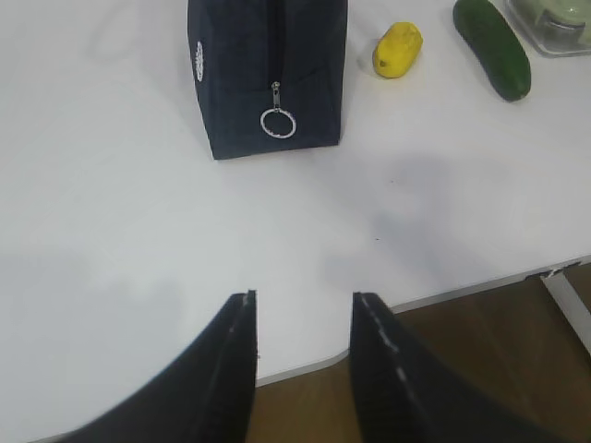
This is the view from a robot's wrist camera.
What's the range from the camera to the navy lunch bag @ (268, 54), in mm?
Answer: About 334 millimeters.
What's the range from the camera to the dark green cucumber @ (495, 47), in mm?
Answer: About 478 millimeters.
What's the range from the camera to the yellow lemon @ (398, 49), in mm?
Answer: About 468 millimeters.
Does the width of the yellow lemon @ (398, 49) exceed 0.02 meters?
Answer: Yes.
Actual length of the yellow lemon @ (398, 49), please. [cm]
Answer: About 6.4 centimeters.
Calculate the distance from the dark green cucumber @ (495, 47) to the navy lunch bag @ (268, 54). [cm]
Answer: About 27.5 centimeters.
